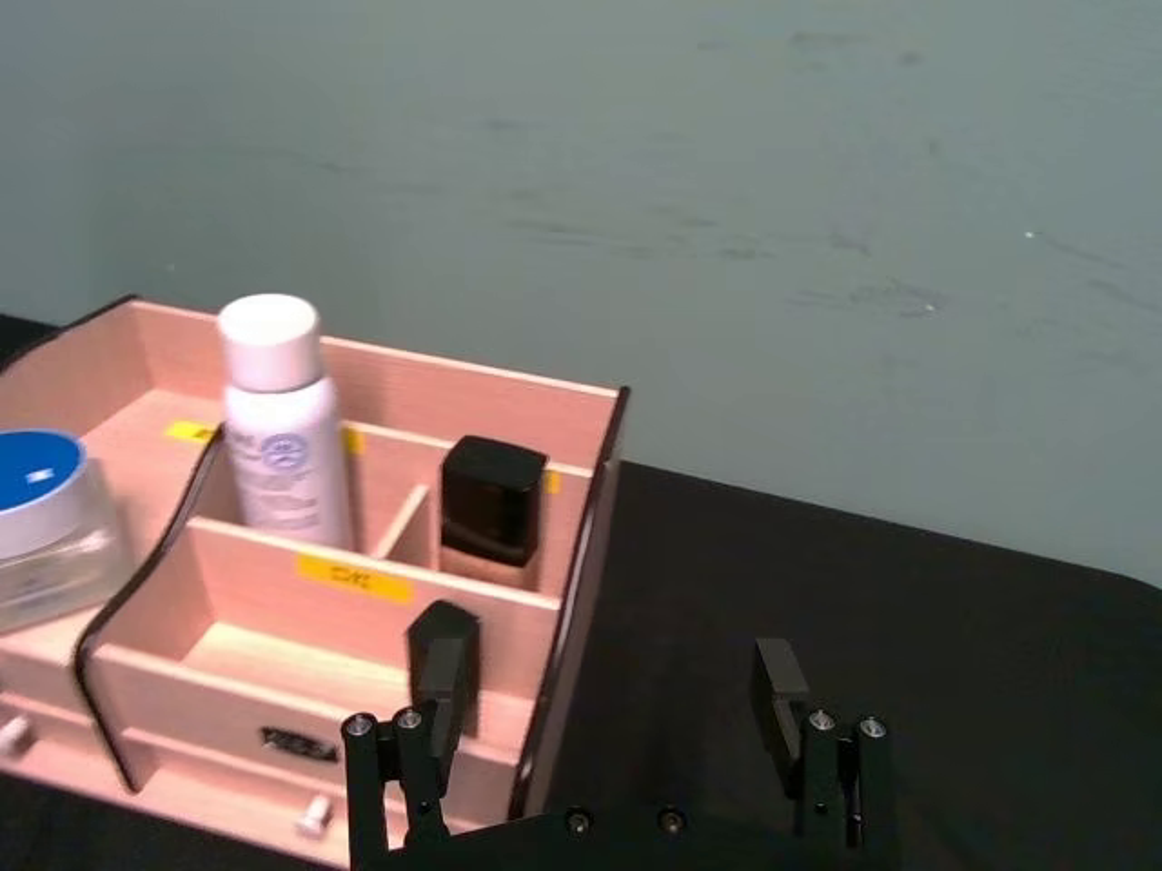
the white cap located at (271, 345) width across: 3.3 centimetres
